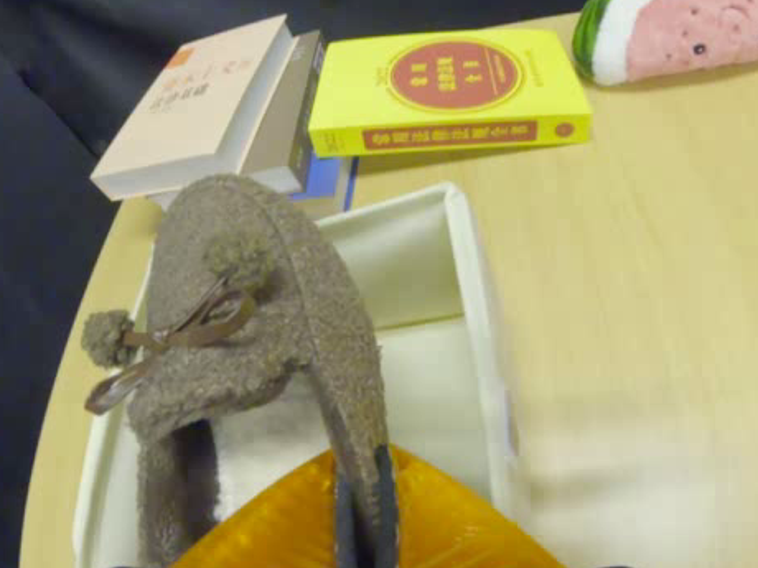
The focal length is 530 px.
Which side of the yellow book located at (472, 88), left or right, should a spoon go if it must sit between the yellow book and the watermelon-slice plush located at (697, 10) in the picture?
right
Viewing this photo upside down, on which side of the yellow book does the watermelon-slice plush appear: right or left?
left
